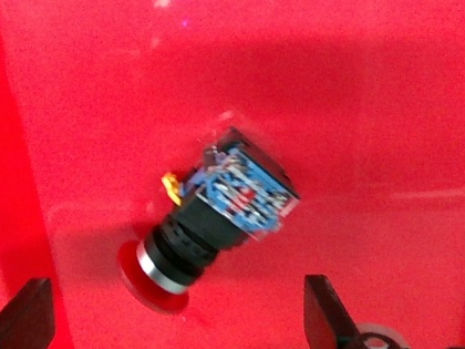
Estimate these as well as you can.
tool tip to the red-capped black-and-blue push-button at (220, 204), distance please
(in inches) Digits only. 1.6
